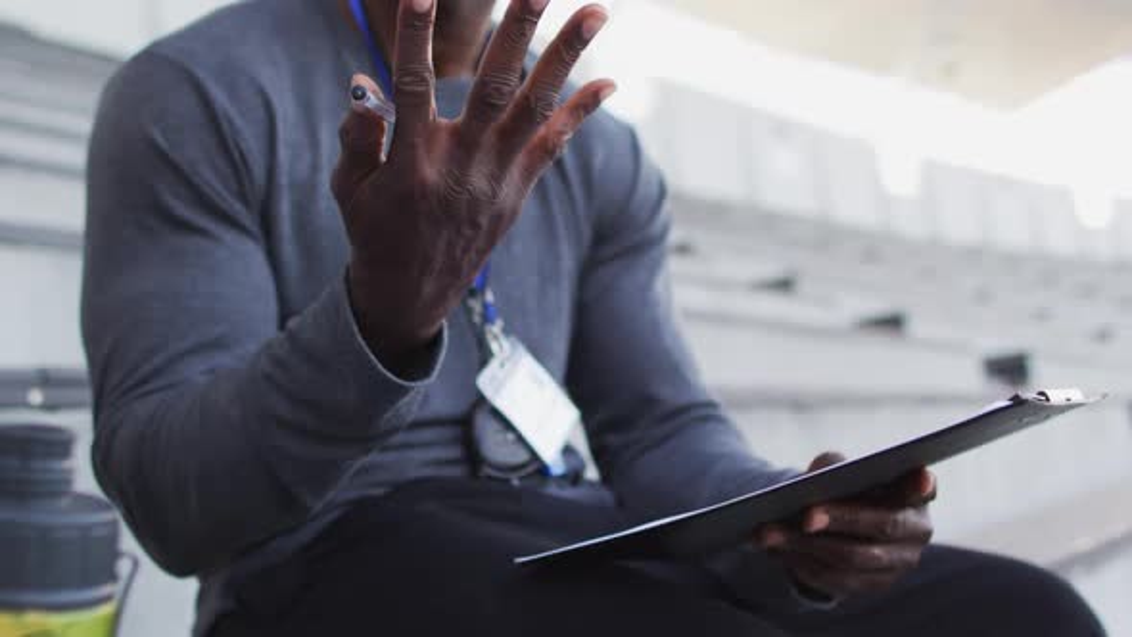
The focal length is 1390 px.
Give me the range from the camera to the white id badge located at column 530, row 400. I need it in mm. It's 879 millimetres away.
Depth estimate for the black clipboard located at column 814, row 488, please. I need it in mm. About 663 millimetres.
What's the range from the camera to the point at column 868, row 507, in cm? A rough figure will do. Approximately 75 centimetres.
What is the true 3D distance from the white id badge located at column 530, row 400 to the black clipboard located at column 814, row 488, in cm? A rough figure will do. That's roughly 26 centimetres.
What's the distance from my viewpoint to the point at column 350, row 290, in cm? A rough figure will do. It's roughly 65 centimetres from the lens.
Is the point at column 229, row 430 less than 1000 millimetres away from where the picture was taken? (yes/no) yes
